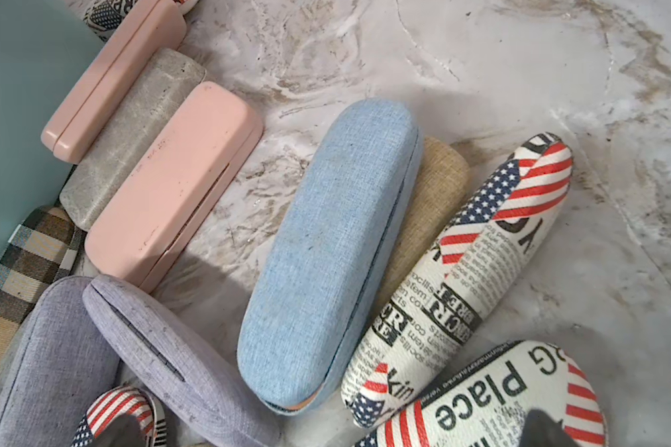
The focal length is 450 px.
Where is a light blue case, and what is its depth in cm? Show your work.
Position in the image: (342, 224)
Edges: (277, 232), (381, 275)
Apparent size = √((381 - 277)² + (275 - 232)²) = 113 px
Actual size ≈ 5.9 cm
Depth = focal length × actual size / apparent size = 450 × 5.9 / 113 = 23.5 cm
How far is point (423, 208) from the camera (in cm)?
24.5
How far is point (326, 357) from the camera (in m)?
0.205
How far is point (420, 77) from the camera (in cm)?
31.9
